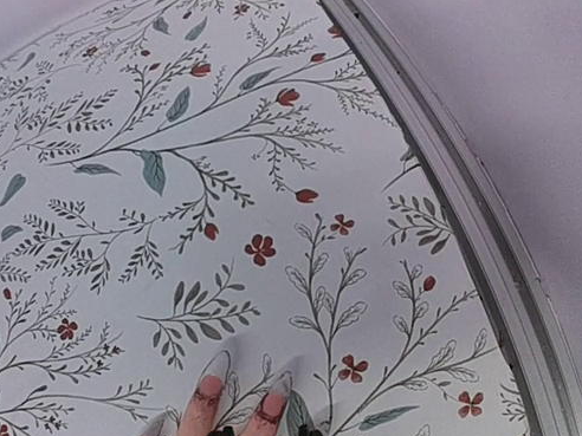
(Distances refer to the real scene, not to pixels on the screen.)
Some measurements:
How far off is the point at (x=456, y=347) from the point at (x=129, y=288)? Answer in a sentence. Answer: It's about 0.18 m.
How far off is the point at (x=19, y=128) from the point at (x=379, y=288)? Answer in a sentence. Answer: It's about 0.32 m.
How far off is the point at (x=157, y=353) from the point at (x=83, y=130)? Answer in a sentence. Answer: It's about 0.18 m.
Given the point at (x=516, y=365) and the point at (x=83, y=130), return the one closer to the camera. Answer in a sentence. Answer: The point at (x=516, y=365) is closer to the camera.
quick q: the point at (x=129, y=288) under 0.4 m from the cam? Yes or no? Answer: Yes.
